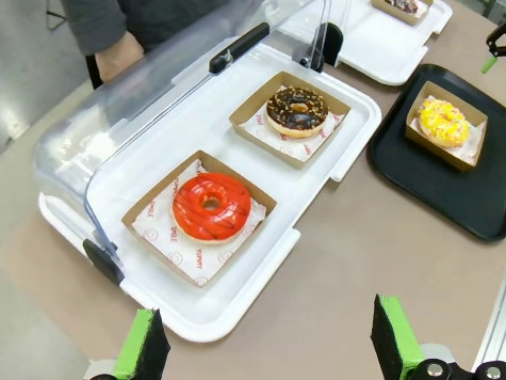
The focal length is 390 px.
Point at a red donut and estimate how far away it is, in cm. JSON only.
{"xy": [212, 205], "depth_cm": 46.7}
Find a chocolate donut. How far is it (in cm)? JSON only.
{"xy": [295, 110], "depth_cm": 56.3}
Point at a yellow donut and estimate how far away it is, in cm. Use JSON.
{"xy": [444, 125], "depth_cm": 56.7}
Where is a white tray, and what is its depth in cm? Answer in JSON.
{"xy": [206, 313], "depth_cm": 41.8}
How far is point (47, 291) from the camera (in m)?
0.430
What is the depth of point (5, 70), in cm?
186.9
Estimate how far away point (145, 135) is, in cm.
54.7
